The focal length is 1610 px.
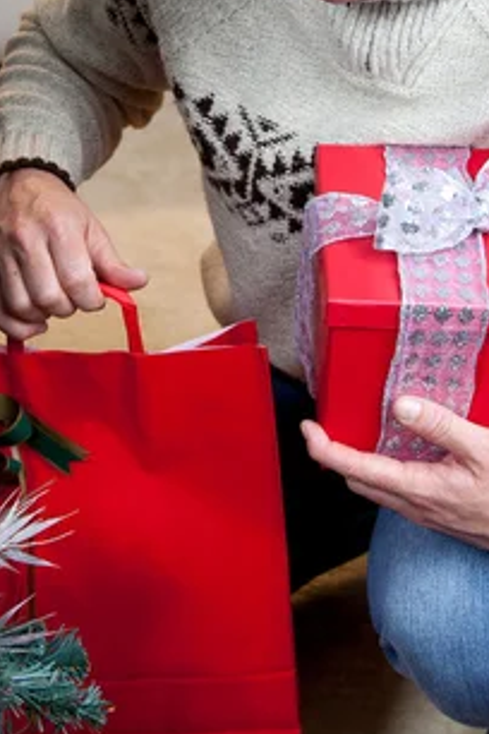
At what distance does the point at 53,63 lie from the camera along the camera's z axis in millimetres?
1449

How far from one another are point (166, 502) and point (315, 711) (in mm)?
406

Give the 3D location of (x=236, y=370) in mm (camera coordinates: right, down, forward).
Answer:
(-6, 3, 1206)

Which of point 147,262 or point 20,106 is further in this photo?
point 147,262

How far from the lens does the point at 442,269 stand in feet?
3.53

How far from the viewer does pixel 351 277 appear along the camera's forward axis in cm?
107

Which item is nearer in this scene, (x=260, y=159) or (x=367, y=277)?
(x=367, y=277)

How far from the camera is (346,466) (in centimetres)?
115

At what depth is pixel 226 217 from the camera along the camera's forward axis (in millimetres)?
1379

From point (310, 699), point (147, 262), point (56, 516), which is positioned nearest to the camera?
point (56, 516)

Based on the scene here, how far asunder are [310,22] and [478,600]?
1.53 feet

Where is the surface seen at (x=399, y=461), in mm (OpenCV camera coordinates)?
(111, 68, 1170)

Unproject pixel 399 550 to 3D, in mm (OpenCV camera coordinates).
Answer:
(124, 146, 1307)

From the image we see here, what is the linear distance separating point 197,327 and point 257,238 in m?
0.74

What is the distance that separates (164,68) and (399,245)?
42cm

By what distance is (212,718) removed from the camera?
1359 mm

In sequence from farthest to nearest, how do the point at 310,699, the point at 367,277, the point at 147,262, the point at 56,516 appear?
the point at 147,262 → the point at 310,699 → the point at 56,516 → the point at 367,277

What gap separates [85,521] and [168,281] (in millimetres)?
918

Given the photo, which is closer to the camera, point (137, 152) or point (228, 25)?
point (228, 25)

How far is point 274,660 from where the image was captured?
1335mm

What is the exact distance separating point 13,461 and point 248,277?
287 millimetres

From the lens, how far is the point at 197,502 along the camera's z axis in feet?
4.17

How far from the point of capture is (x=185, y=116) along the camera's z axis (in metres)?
1.33
